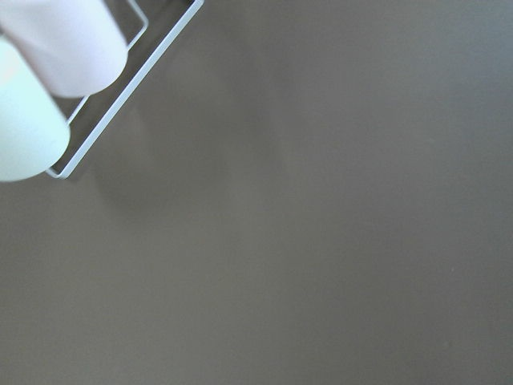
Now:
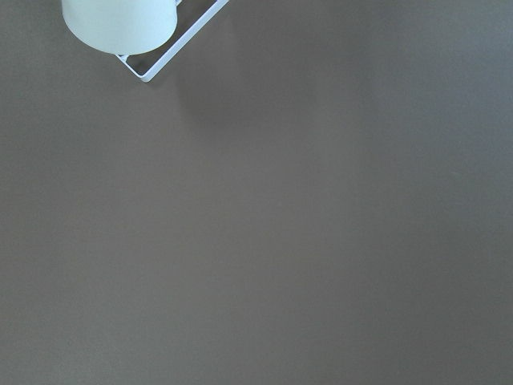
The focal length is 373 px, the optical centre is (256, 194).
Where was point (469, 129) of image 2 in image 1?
[283, 240]
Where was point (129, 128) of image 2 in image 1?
out of view
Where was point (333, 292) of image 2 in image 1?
out of view
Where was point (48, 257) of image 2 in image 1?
out of view
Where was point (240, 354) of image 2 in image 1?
out of view
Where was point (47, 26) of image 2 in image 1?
out of view
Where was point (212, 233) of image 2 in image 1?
out of view
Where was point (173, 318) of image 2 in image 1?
out of view
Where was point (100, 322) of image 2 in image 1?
out of view
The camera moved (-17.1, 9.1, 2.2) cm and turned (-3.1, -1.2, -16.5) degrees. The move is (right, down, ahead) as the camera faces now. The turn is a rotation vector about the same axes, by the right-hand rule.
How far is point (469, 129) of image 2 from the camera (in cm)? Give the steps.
Same point in image 1: (283, 240)
Lens distortion: small
With the camera's turn undone = (283, 240) rotated by (3.1, 1.2, 16.5) degrees = (279, 227)
Parallax in x = 279 - 469 = -190 px
Pixels from centre = 279 - 256 = 23 px
Depth = (focal length * move right - pixels from centre * move ahead) / parallax = (373 * (-17.1) - 23 * 2.2) / (-190) = (-6378.3 - 50.6) / (-190) = -6428.9 / (-190) = 33.8 cm
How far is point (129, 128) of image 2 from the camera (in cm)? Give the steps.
Same point in image 1: out of view, so can't triangulate
Depth ≈ 33.7 cm
